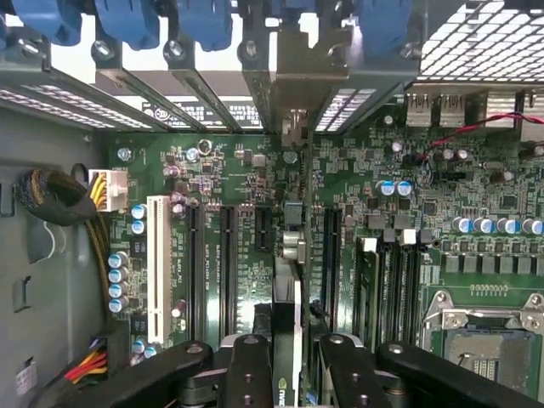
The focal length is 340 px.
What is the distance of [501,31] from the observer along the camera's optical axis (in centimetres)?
10.3

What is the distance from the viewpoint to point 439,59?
0.427 feet

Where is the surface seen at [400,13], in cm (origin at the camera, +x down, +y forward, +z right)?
(-4.4, 7.5, 2.9)

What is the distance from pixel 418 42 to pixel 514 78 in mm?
96

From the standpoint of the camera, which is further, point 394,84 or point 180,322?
point 180,322

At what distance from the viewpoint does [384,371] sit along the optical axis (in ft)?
0.31

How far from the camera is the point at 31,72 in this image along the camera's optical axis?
0.09 metres

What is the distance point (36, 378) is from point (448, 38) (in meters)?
0.23

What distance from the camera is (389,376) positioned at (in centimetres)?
9.2

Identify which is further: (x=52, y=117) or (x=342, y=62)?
(x=52, y=117)

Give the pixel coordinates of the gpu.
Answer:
(286, 281)

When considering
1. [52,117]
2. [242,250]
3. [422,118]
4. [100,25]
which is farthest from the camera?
[242,250]

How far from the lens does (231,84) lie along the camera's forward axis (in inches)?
4.22

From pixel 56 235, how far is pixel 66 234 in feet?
0.05

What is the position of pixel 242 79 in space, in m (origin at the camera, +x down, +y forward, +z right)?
(-0.039, 0.102, -0.009)

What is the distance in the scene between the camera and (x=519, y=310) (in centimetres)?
19.7

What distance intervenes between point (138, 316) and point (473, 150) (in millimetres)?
224

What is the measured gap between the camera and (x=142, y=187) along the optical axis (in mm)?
203
